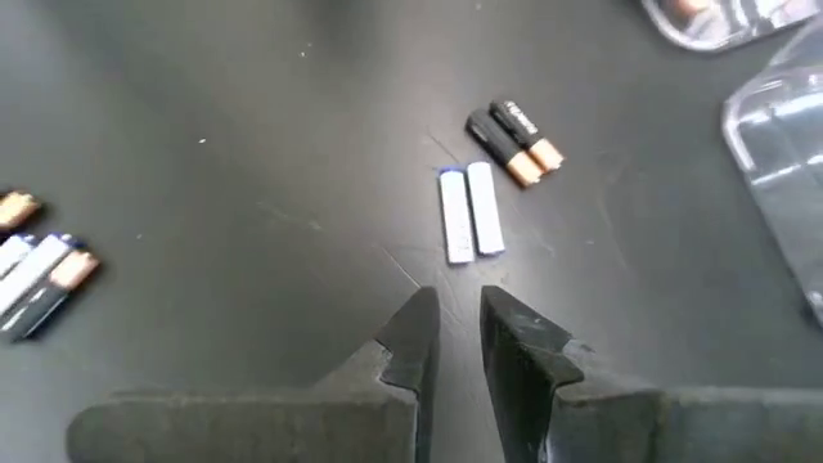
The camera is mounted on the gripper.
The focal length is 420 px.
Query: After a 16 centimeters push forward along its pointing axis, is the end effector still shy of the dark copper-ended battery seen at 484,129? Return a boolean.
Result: false
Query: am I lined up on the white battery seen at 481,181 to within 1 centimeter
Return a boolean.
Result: false
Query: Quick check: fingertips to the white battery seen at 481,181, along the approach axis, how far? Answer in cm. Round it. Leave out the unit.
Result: 10
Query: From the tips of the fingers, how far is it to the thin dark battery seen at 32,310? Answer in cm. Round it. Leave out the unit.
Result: 18
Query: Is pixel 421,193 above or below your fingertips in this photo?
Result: above
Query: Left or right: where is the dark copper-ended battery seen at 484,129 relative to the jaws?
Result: right
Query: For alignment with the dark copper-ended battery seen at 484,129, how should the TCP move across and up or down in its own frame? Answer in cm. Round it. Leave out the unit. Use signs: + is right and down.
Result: (2, -3)
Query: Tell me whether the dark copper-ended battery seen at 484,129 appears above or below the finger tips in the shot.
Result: above
